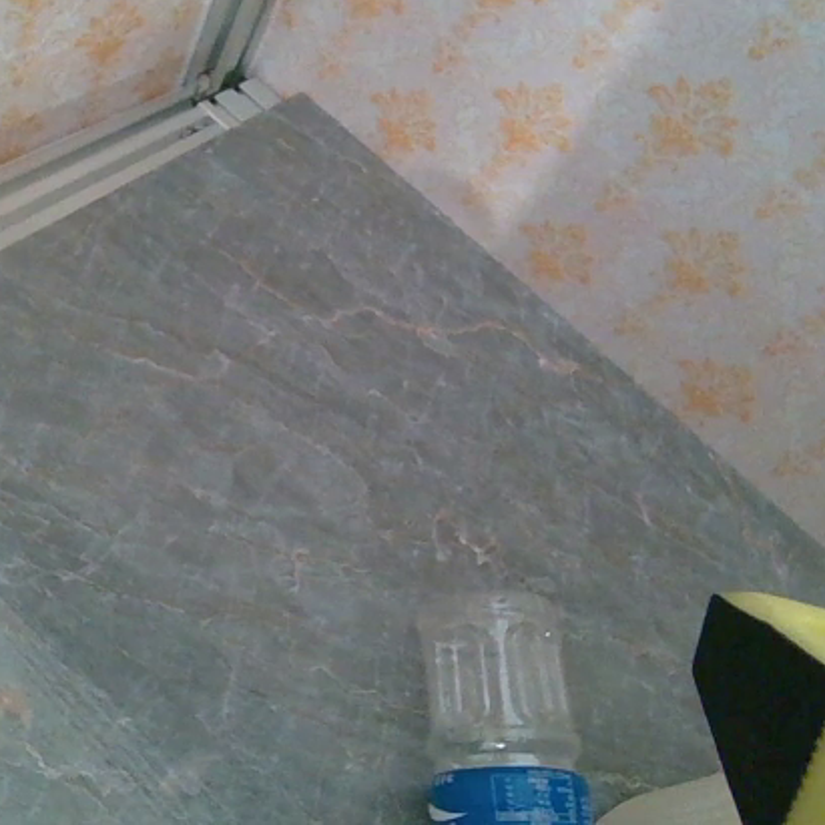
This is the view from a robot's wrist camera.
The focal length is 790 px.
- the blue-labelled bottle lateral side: right
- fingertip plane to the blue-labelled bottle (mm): 145
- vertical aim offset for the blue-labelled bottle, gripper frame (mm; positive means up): -208
